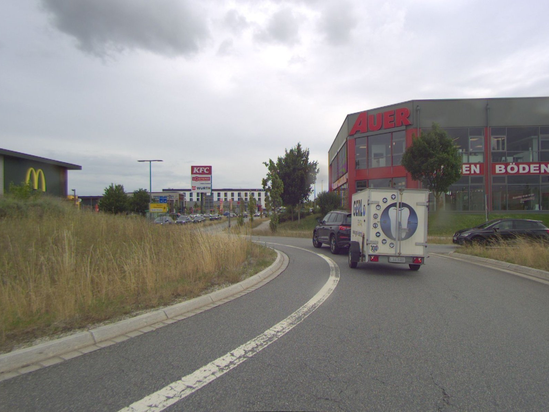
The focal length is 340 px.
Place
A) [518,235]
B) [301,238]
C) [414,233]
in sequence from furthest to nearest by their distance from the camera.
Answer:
[301,238] > [518,235] > [414,233]

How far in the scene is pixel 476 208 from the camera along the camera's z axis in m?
32.4

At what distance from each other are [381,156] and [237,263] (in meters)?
31.3

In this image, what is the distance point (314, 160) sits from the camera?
35550mm

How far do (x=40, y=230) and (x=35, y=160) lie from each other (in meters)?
49.3

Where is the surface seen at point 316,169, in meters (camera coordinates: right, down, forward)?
(4.51, -3.81, 36.18)

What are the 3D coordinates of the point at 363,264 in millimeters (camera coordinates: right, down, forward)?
(2514, 1589, 9461)

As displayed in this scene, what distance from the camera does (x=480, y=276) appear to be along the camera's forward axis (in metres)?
8.05

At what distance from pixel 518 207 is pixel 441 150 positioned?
13.0 meters

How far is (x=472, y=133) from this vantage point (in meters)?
32.6

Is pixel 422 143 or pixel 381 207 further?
pixel 422 143

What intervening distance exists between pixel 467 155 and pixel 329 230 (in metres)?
27.1

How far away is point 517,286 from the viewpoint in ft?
22.6

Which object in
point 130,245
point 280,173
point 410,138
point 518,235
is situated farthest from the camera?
point 280,173

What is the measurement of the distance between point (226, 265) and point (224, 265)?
61mm

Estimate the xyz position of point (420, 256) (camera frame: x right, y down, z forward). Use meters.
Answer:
(3.39, 1.11, 7.71)

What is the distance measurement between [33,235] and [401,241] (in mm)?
8447

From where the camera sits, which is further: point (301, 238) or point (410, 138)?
point (410, 138)

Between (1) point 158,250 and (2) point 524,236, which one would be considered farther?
(2) point 524,236

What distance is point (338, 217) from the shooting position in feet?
39.7

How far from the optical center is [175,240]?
9784 millimetres

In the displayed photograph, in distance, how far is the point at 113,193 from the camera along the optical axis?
5735cm

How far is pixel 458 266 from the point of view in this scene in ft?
30.8
